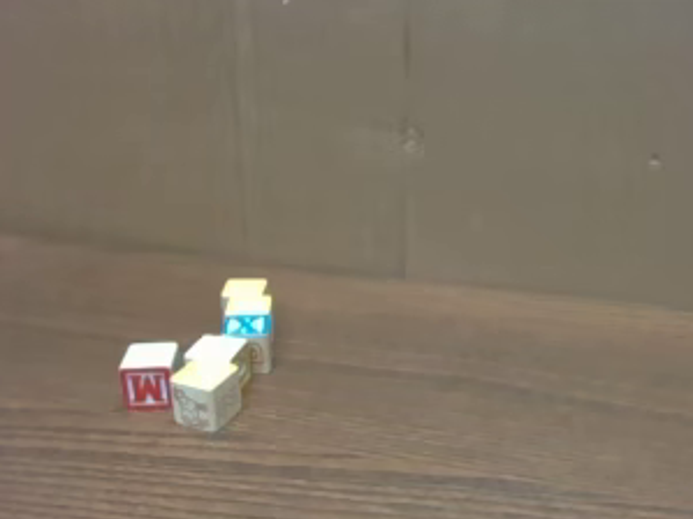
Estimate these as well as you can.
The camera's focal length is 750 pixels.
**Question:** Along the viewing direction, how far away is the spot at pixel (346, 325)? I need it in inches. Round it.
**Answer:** 23 in

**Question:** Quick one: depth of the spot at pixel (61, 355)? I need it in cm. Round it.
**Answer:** 54 cm

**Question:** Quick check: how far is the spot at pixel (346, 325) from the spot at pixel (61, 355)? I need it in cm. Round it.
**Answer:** 20 cm

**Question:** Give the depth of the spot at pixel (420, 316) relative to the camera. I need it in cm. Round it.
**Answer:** 58 cm

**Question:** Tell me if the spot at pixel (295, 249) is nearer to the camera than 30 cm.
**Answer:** no

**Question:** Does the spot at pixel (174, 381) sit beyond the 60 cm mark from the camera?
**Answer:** no

